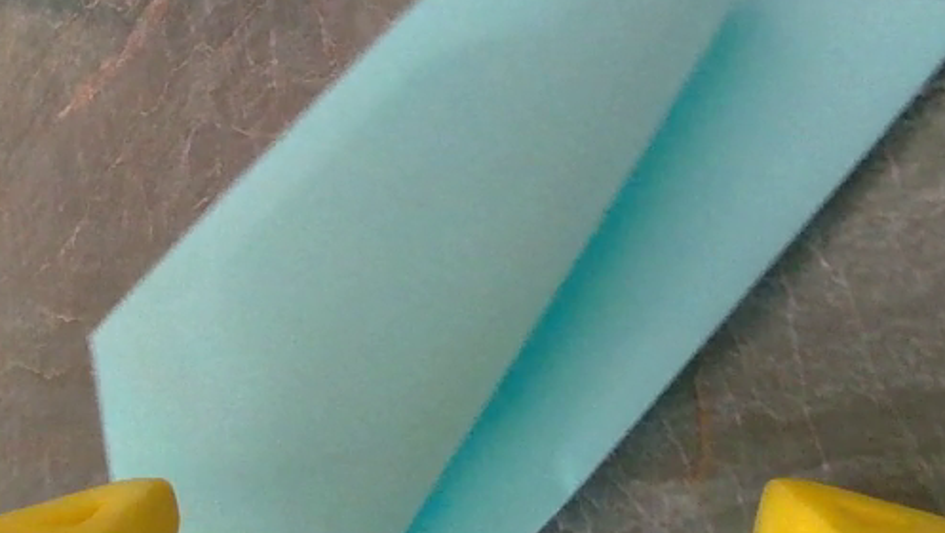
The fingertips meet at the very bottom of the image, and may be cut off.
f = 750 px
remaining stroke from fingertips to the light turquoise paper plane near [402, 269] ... 2.8 cm.
